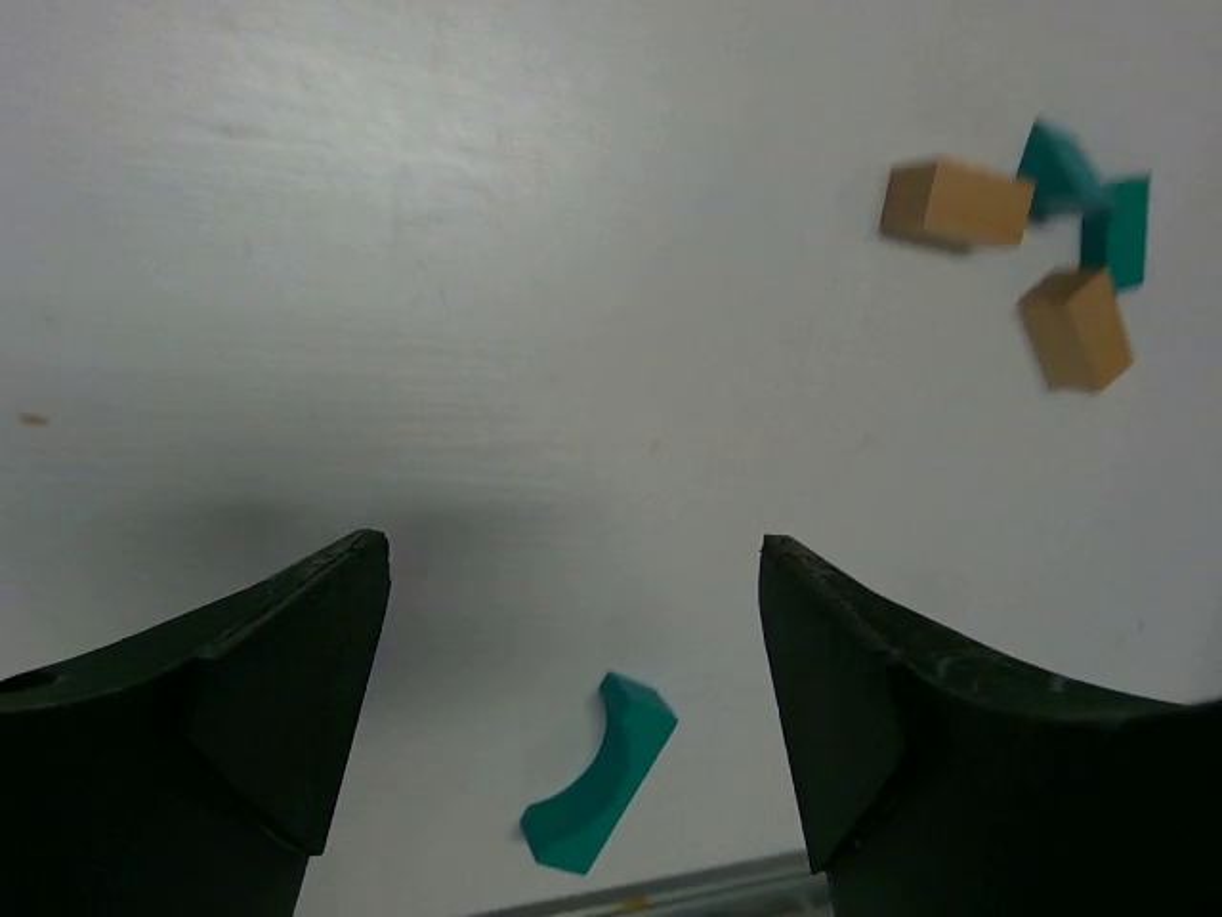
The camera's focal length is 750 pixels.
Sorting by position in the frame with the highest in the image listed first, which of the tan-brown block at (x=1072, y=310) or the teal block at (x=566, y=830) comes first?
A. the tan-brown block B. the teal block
A

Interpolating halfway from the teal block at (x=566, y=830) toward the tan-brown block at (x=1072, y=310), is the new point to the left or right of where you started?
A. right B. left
A

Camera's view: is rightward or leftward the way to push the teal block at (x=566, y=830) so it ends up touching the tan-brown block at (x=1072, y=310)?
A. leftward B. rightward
B

